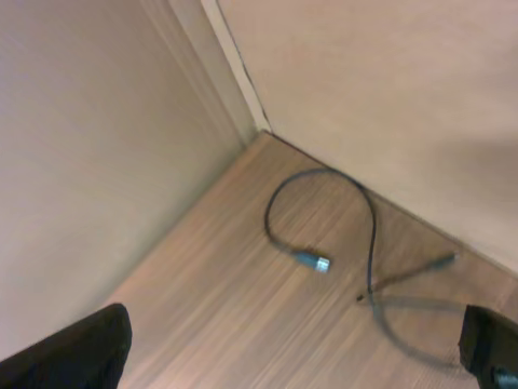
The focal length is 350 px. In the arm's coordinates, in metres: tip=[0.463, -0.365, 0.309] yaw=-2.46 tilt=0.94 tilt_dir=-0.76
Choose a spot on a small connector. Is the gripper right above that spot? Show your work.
Small connector: at (310, 259)
Going straight down, the gripper lands at: (353, 369)
Offset right in the image ≈ -0.044 m
Offset up in the image ≈ 0.121 m
Image right, in the arm's axes = (cos(yaw), sin(yaw)) = (cos(-2.46), sin(-2.46)) = (-0.777, -0.630)
Image up, in the arm's axes = (-sin(yaw), cos(yaw)) = (0.630, -0.777)
Move = offset right · image right + offset up · image up = -0.044 · (-0.777, -0.630) + 0.121 · (0.630, -0.777) = (0.110, -0.066) m
New position = tip + move = (0.463, -0.365) + (0.110, -0.066) = (0.573, -0.431) m
Distance to move = √(0.110² + (-0.066)²) = 0.128 m
Lined up (within 0.02 m)? 0.128 ≥ 0.02, so no
